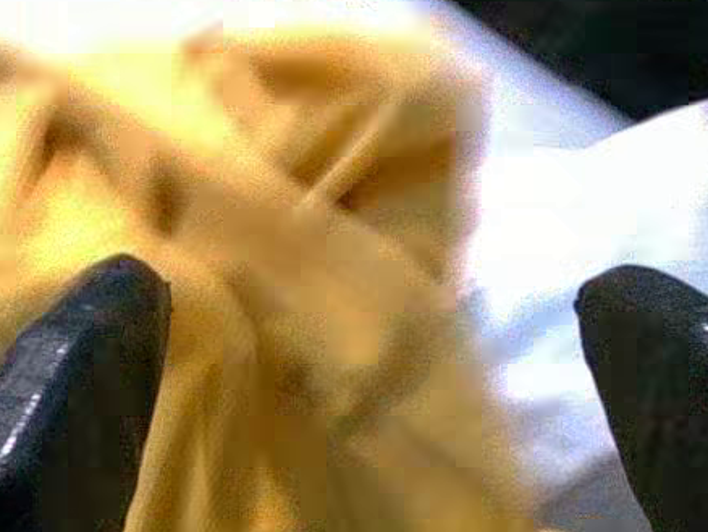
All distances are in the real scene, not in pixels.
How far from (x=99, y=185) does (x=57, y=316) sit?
0.207ft

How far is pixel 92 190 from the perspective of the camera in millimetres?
131

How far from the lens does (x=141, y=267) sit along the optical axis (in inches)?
3.64

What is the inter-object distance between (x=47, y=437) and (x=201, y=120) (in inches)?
3.35

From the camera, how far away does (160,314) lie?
95 millimetres

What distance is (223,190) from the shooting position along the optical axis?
12.1 cm

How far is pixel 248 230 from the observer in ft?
0.394

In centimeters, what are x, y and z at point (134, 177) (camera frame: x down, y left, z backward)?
(-1.8, 4.4, -12.9)

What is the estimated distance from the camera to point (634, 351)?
0.089 meters

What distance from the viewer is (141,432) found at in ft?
0.290

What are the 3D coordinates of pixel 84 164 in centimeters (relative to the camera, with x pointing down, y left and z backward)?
(-2.1, 5.7, -13.5)

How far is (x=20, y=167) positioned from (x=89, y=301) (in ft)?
0.229

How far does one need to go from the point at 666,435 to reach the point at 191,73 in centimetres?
11.9

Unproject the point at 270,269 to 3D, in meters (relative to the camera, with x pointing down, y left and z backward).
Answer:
(0.001, 0.016, -0.120)

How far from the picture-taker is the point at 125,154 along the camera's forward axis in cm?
12.9

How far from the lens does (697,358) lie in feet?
0.249

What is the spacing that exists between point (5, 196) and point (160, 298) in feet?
0.182
